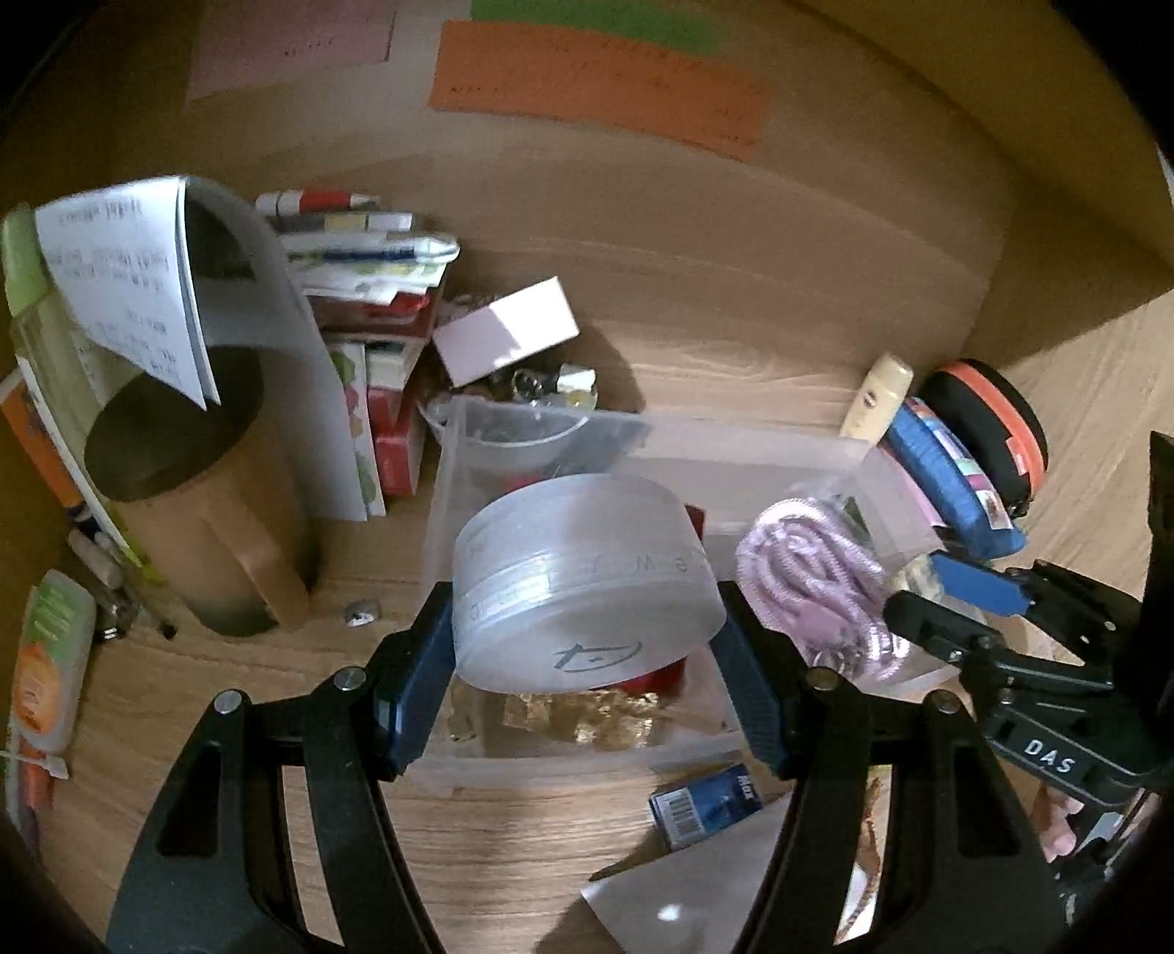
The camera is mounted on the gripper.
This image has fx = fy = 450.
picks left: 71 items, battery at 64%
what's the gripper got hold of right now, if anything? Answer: It's holding a round, frosted translucent plastic container between its jaws.
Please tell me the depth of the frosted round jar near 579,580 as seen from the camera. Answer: 81 mm
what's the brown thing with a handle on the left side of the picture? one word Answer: mug
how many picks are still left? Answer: 71 items
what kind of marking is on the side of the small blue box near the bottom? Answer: a black and white barcode
